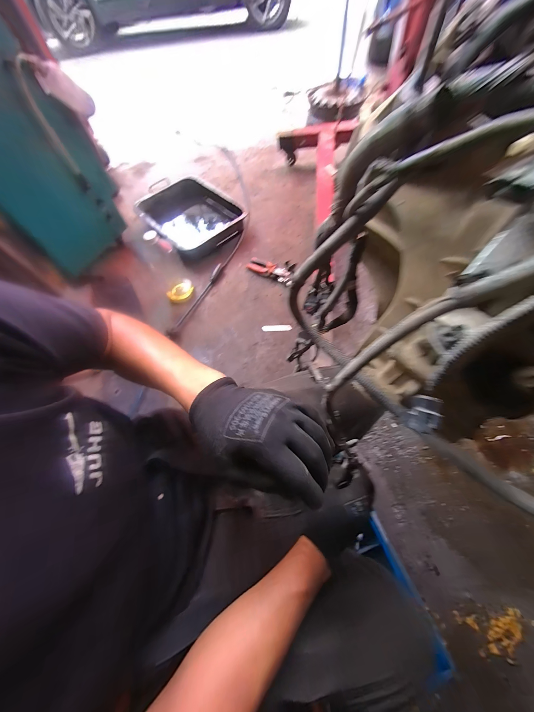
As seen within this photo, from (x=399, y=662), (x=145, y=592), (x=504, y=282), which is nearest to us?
(x=504, y=282)

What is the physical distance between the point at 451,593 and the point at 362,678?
1.298ft

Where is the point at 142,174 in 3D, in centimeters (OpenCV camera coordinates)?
(-74.1, -108.0, 140.5)

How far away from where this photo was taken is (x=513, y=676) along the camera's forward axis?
19.61 inches

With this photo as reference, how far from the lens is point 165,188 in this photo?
1244mm

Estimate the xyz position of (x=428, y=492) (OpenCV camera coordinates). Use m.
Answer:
(0.439, 0.370, 0.641)

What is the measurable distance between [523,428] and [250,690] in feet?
2.941

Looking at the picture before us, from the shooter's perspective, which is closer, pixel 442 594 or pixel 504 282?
pixel 504 282

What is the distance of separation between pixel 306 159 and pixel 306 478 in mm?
1764

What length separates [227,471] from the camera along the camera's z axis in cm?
21.9

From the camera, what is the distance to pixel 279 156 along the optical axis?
4.543 feet

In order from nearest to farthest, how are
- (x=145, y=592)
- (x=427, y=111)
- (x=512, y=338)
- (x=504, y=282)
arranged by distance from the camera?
(x=504, y=282) < (x=427, y=111) < (x=512, y=338) < (x=145, y=592)

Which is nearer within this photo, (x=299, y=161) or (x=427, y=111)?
(x=427, y=111)

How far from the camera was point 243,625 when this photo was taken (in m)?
0.283

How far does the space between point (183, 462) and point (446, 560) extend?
27.63 inches

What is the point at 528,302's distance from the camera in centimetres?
13.6

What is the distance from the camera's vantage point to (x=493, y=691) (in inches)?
19.34

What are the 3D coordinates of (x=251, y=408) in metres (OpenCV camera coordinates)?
(-0.014, 0.049, 0.220)

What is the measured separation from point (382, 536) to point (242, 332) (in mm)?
724

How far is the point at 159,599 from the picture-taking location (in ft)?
0.897

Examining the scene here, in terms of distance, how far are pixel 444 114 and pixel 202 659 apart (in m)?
0.566

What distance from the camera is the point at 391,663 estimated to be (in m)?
0.336

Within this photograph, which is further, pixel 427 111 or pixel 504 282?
pixel 427 111
